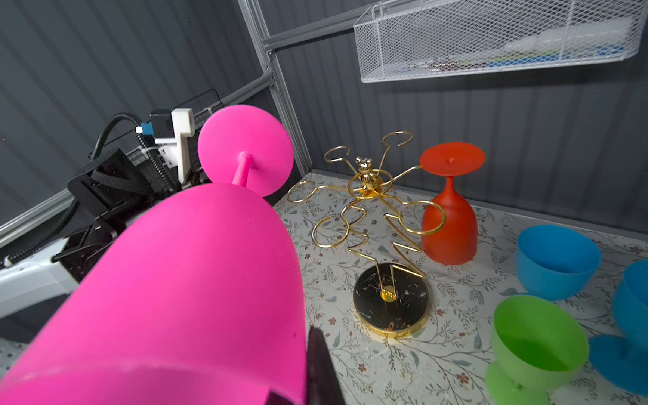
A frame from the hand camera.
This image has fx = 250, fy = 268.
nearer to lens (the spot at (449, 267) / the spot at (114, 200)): The spot at (114, 200).
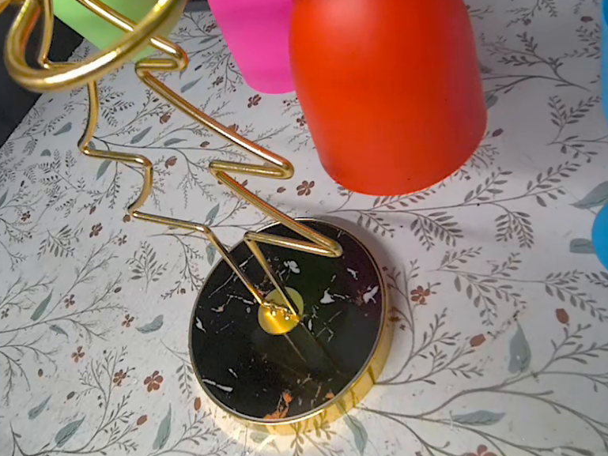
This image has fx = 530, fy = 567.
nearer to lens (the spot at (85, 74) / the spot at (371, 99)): The spot at (85, 74).
